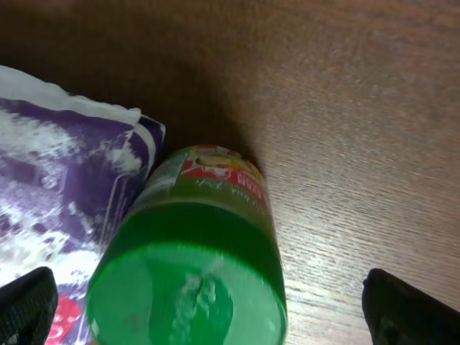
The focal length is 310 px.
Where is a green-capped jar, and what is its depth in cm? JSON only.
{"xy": [186, 288], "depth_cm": 9.2}
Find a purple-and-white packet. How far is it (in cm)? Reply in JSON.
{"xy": [29, 157], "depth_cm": 11.3}
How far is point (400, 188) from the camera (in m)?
0.162
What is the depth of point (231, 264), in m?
0.089
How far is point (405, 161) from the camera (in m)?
0.156
